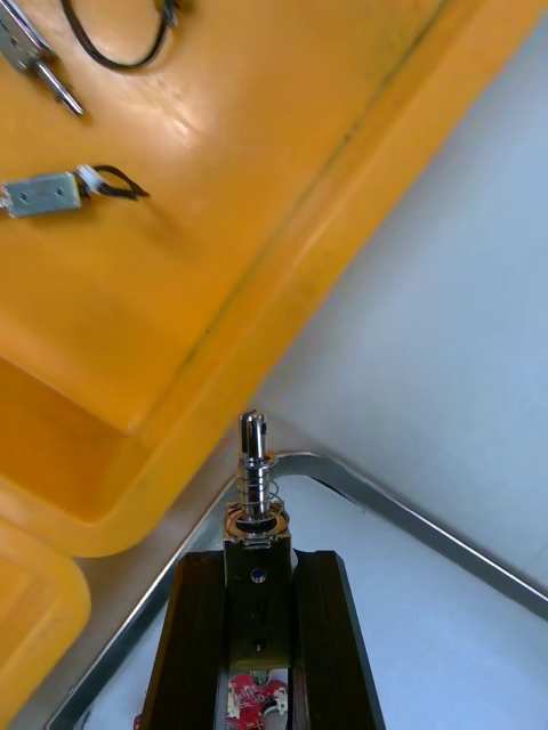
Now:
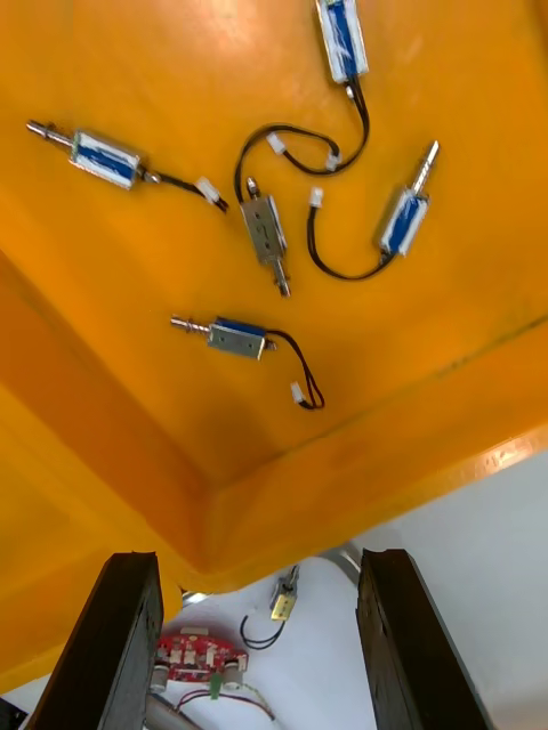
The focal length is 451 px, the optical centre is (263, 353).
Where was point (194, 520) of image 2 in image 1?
[84, 467]
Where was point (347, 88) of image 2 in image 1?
out of view
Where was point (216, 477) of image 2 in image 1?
[125, 420]
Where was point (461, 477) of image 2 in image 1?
[370, 199]
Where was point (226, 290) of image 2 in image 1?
[18, 147]
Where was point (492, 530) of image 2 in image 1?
[534, 374]
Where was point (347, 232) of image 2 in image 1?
[123, 11]
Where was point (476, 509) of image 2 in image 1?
[493, 347]
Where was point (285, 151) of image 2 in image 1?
out of view
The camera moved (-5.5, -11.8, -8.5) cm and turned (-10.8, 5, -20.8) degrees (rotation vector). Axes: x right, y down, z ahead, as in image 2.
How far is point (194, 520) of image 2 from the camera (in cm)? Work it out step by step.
In image 1: (84, 467)
Lens distortion: small
Corrected for the turn = (84, 467) rotated by (10.8, -5, 20.8) degrees = (26, 305)
Shift in y = 305 − 520 = -215 px
Pixels from centre = 305 − 353 = -48 px
Depth = (focal length × move down − pixels from centre × move ahead) ÷ shift = (451 × (-11.8) − (-48) × (-8.5)) ÷ (-215) = (-5321.8 − 408) ÷ (-215) = -5729.8 ÷ (-215) = 26.7 cm
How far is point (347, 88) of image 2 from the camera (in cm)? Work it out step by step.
In image 1: out of view, so can't triangulate
Depth ≈ 19.6 cm
